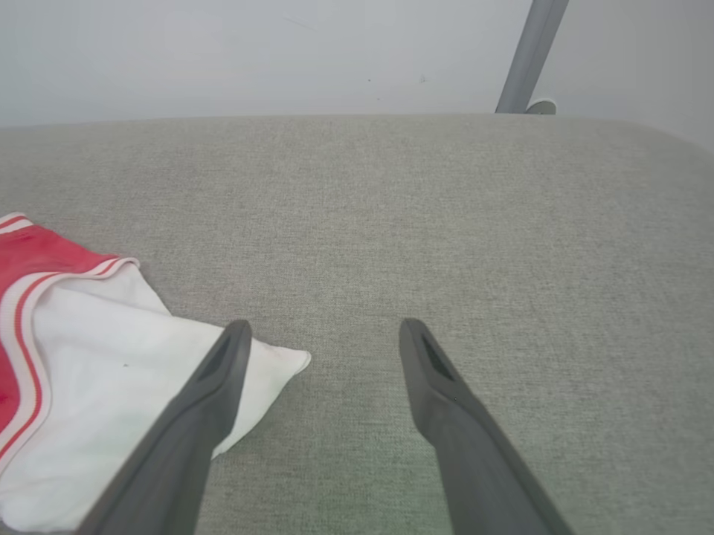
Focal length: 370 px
how much behind the spot at (461,325) is the spot at (519,149)
Reply in plain English.
=> The front-to-back separation from the spot at (461,325) back to the spot at (519,149) is 4.1 inches.
I wonder if the spot at (122,510) is further away from the camera than the grey metal pole near (529,52). (Y/N)
=> N.
Tell me how far into the scene the spot at (549,258) sits, measured from the camera. Reply in plain English.
=> The spot at (549,258) has a depth from the camera of 9.1 inches.
Is the distance from the camera to the spot at (678,163) smaller than the distance from the camera to the spot at (38,450)? (Y/N)
=> N.
What's the distance to the spot at (293,32) from the camera position? Reply in plain English.
=> The depth of the spot at (293,32) is 16.2 inches.
